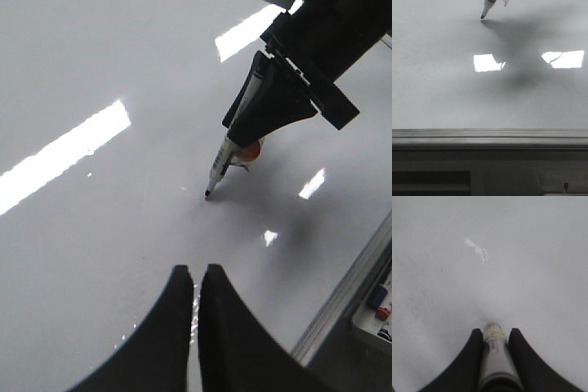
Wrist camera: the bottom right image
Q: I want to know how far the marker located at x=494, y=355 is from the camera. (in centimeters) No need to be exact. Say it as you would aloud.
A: Nine centimetres
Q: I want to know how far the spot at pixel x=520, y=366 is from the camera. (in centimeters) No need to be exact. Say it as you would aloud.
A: Eight centimetres
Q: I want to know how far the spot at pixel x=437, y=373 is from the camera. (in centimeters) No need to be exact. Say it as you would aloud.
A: Twenty-two centimetres
